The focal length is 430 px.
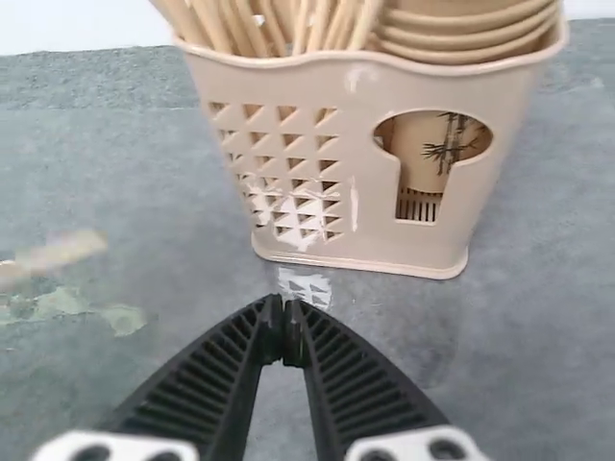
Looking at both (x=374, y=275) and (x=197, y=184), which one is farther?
(x=197, y=184)

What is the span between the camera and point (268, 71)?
15.9 cm

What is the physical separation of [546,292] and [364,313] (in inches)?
4.31

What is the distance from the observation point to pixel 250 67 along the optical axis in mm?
159

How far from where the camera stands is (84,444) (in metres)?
0.070

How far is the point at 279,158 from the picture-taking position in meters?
0.203

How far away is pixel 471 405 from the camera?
0.754 feet

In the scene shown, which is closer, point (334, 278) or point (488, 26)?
point (488, 26)

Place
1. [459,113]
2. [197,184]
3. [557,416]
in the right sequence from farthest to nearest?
1. [197,184]
2. [557,416]
3. [459,113]

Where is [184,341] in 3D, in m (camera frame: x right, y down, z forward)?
(-0.080, 0.067, 0.263)

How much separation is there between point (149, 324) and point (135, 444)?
215 millimetres

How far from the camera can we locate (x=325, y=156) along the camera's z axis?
7.66 inches

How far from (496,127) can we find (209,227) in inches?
8.13

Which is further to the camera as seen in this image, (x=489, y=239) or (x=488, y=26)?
(x=489, y=239)

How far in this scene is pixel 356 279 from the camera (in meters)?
0.276

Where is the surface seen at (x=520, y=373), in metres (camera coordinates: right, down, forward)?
(0.110, 0.077, 0.237)

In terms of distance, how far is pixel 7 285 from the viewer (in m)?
0.294

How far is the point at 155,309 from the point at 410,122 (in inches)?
7.75

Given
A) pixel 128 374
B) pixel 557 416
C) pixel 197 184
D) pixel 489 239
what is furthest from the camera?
pixel 197 184

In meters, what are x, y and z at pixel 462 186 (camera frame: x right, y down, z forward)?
(0.066, -0.020, 0.197)

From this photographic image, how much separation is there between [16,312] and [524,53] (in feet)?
1.048

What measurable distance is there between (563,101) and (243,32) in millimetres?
283

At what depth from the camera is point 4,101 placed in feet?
1.340
